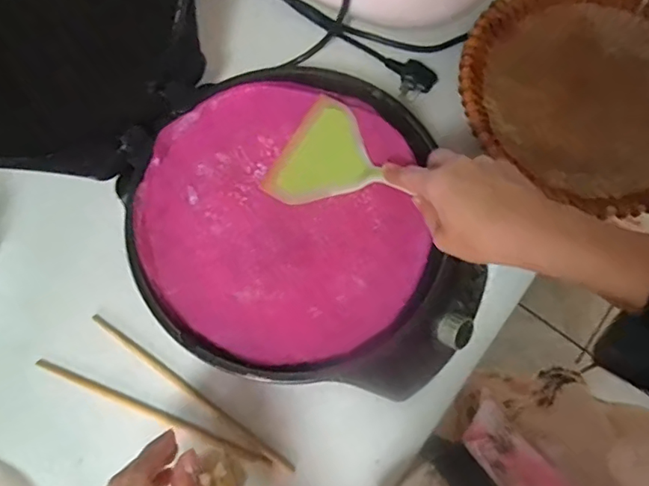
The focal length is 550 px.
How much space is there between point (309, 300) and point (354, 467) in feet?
0.498

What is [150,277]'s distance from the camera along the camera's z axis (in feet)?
1.578

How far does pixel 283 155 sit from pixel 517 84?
26.5 cm

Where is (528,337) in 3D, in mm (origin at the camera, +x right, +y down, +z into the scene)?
(450, 208, 1238)

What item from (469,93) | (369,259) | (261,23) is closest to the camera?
(369,259)

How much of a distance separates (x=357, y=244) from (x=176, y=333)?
6.89 inches

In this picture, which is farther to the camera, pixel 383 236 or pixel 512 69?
pixel 512 69

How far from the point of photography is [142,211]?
1.627 ft

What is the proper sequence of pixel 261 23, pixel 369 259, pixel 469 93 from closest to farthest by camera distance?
1. pixel 369 259
2. pixel 469 93
3. pixel 261 23

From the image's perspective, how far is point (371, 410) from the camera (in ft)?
1.666

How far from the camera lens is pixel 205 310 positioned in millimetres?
479

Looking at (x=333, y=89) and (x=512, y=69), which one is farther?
(x=512, y=69)

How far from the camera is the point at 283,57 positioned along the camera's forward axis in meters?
0.601

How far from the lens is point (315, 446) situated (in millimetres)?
495

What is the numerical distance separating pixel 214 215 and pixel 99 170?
114 mm

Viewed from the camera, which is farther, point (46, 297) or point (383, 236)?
point (46, 297)

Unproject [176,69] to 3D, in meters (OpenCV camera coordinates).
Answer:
(-0.139, -0.163, 0.507)

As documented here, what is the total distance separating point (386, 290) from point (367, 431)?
5.11 inches

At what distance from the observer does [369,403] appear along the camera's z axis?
509 mm

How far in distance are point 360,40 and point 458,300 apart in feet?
1.023

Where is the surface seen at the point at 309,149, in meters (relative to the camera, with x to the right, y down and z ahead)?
(-0.014, -0.090, 0.523)

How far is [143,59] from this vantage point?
0.486 meters

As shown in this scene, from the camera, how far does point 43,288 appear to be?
22.97 inches
